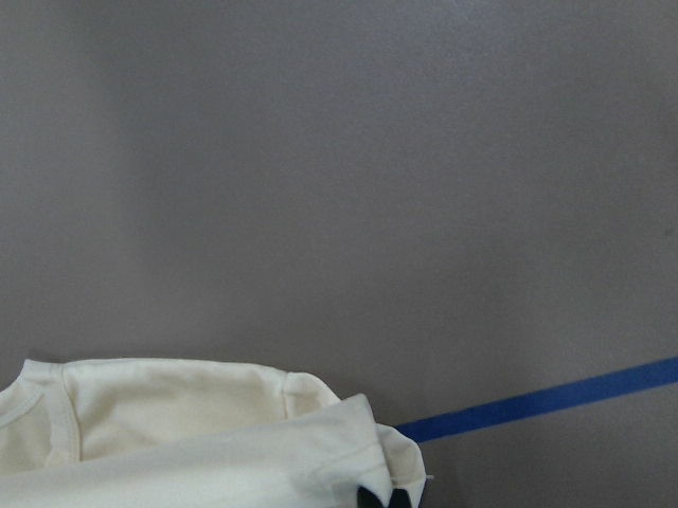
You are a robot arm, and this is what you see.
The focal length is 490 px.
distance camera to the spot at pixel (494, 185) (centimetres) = 20.0
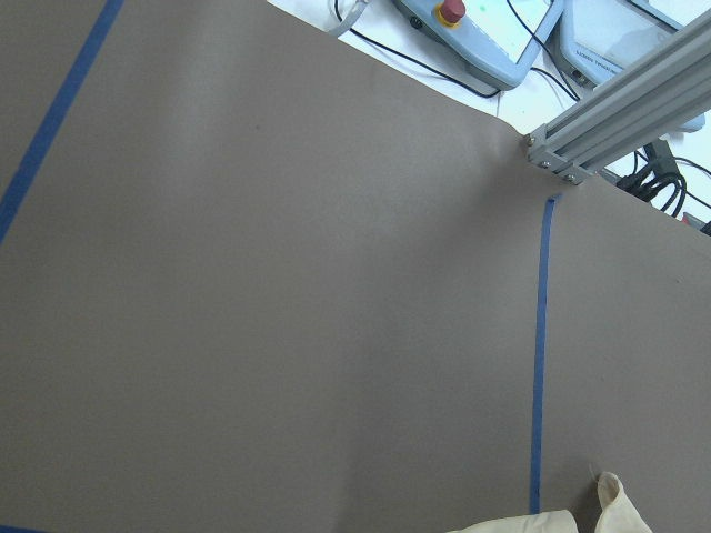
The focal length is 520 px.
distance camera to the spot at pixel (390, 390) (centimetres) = 36.9
